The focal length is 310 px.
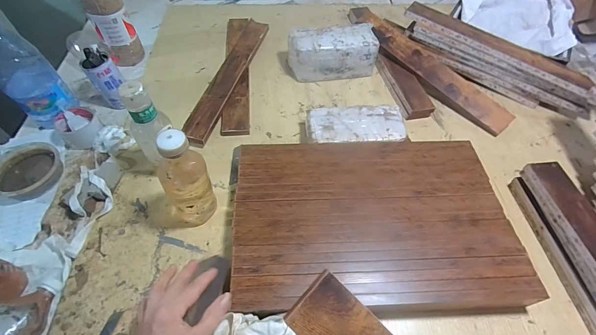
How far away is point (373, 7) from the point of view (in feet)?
3.420

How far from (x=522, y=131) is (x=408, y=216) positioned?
44.0cm

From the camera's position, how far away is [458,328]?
470mm

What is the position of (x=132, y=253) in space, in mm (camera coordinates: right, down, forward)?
(-287, 150, 530)

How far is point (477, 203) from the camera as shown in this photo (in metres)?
0.534

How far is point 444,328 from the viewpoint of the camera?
46.7cm

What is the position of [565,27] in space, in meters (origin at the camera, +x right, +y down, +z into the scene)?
(0.675, -0.354, 0.771)

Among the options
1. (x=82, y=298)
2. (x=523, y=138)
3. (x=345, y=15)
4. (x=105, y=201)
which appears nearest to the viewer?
(x=82, y=298)

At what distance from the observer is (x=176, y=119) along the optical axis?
69.4 centimetres

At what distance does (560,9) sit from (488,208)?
2.222 feet

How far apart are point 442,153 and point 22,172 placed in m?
0.850

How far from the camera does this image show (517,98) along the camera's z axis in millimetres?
784

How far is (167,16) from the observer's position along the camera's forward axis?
101.0cm

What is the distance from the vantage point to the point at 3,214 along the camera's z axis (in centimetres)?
57.6

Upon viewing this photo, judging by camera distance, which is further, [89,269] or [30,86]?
[30,86]

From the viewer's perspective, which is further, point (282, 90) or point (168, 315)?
point (282, 90)

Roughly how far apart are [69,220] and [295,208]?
0.436 m

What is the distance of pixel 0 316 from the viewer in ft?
1.452

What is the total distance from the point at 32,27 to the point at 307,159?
1362 millimetres

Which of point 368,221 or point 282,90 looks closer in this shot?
point 368,221

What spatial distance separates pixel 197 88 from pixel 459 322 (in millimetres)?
736

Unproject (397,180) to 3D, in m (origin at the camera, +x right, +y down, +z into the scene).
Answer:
(0.182, 0.024, 0.559)

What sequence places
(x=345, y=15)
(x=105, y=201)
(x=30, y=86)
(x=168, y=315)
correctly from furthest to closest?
1. (x=345, y=15)
2. (x=30, y=86)
3. (x=105, y=201)
4. (x=168, y=315)
